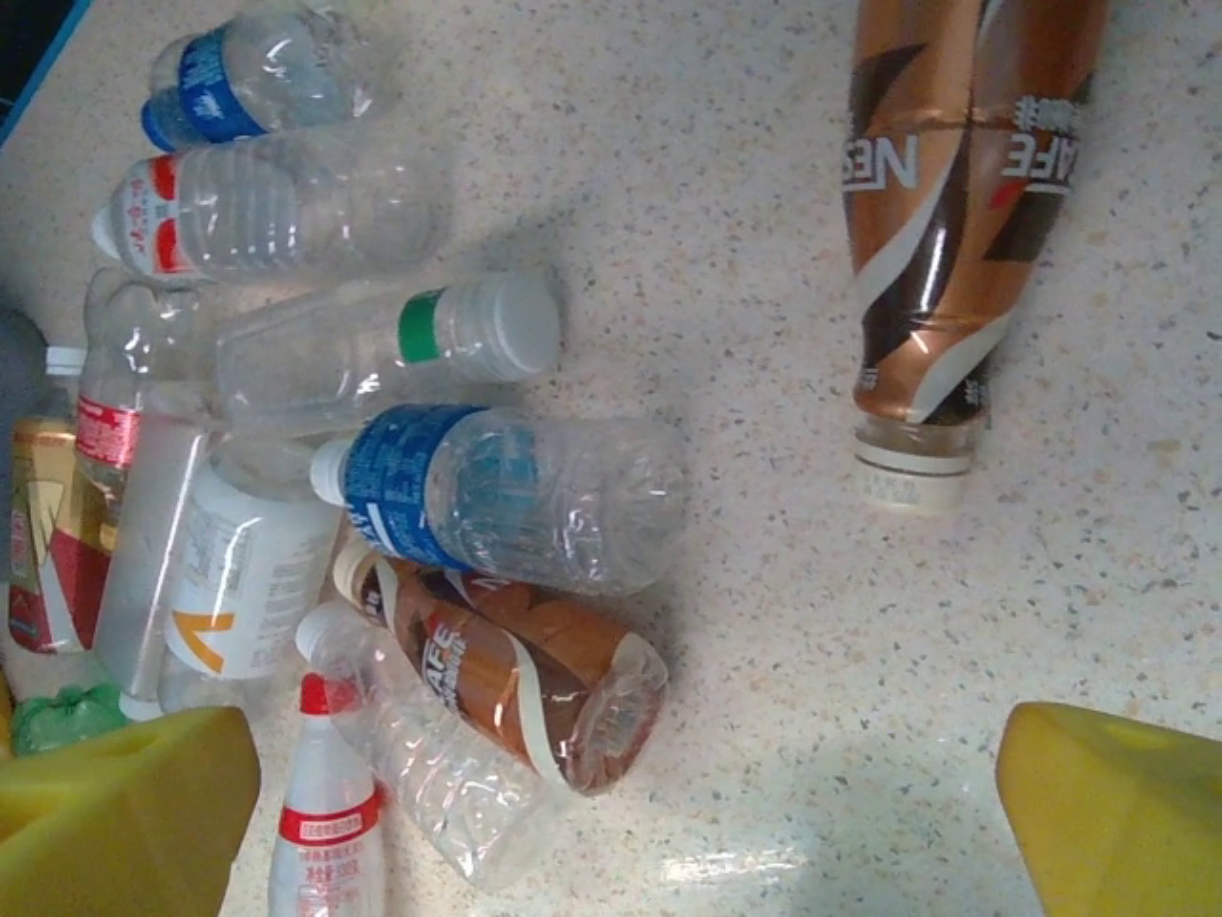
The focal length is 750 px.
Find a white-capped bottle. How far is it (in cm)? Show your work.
Pixel: (384, 348)
Edge pixels: (376, 290), (398, 402)
Span in the image = √((398 - 376)² + (402 - 290)²) = 114 px
Real span ≈ 4.7 cm
Depth = focal length · real span / span in the image = 750 · 4.7 / 114 = 30.9 cm
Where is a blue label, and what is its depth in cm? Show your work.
Pixel: (392, 453)
Edge pixels: (403, 556), (417, 405)
Span in the image = √((417 - 403)² + (556 - 405)²) = 152 px
Real span ≈ 5.7 cm
Depth = focal length · real span / span in the image = 750 · 5.7 / 152 = 28.1 cm
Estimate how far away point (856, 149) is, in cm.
19.4
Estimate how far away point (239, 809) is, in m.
0.09
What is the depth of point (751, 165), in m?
0.26
